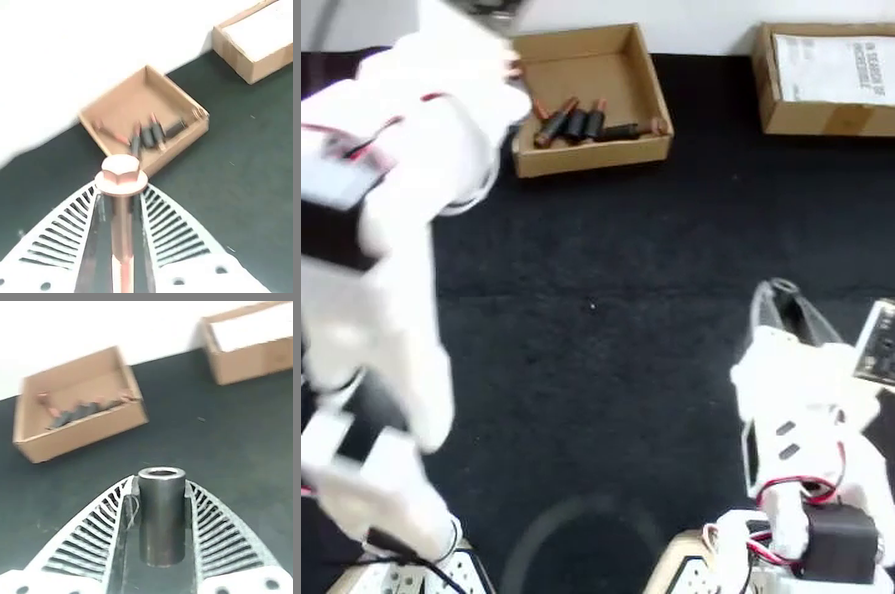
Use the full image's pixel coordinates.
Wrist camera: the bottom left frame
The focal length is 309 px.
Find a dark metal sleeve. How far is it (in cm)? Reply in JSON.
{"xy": [161, 516], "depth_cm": 12.4}
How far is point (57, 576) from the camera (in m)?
0.080
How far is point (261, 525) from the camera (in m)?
0.283
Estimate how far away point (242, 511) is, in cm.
29.8
